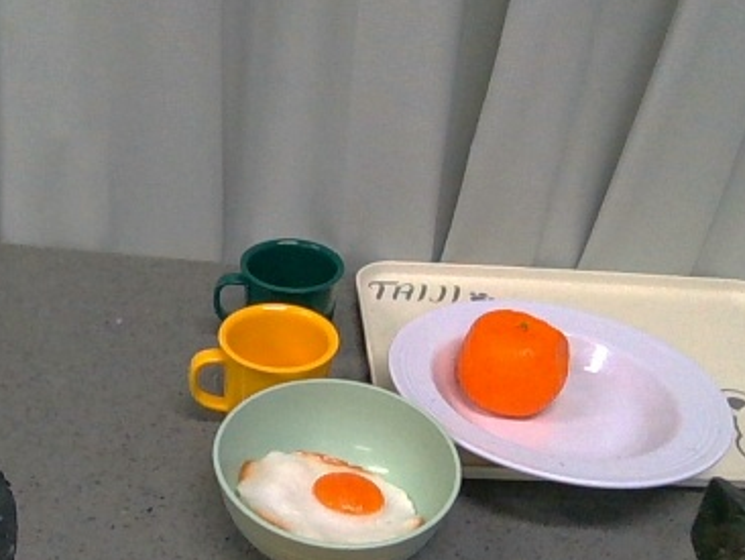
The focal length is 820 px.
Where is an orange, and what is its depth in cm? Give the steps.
Pixel: (511, 363)
Opposite edges: (463, 348), (564, 381)
Size in the image = √((564 − 463)² + (381 − 348)²) = 106 px
Physical size ≈ 7.0 cm
Depth = focal length × physical size ÷ size in the image = 820 × 7.0 ÷ 106 = 54.2 cm
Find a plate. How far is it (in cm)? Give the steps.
Pixel: (638, 418)
Opposite edges: (389, 351), (731, 436)
Size in the image = √((731 − 389)² + (436 − 351)²) = 352 px
Physical size ≈ 22.5 cm
Depth = focal length × physical size ÷ size in the image = 820 × 22.5 ÷ 352 = 52.4 cm
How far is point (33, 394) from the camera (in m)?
0.568
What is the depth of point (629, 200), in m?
0.680
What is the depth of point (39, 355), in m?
0.607
